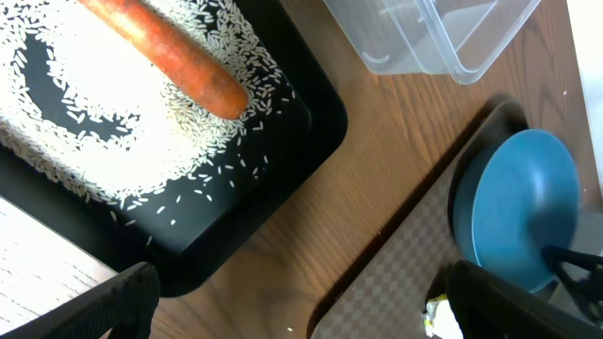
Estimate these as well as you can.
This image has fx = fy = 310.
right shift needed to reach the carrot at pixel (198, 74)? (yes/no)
no
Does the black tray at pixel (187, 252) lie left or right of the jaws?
left
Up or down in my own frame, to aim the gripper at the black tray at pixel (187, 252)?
down
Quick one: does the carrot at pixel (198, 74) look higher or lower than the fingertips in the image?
higher
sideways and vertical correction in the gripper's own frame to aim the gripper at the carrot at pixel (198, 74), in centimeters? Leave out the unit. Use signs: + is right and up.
(-6.5, 4.2)
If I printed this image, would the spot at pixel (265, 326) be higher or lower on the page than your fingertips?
lower
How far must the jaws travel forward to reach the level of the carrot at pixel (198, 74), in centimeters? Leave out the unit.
12.6
